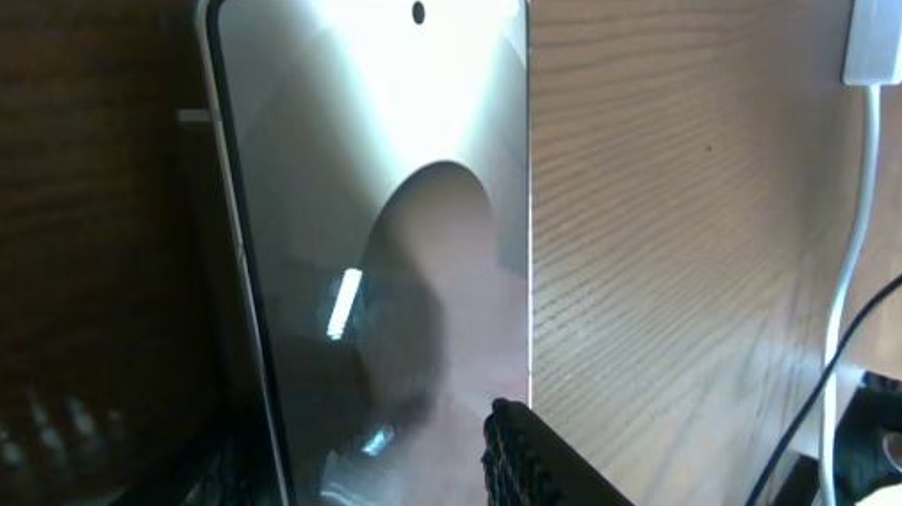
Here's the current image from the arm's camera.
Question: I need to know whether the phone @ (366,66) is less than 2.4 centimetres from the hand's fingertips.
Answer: no

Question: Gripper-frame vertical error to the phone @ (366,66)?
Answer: up by 5.6 centimetres

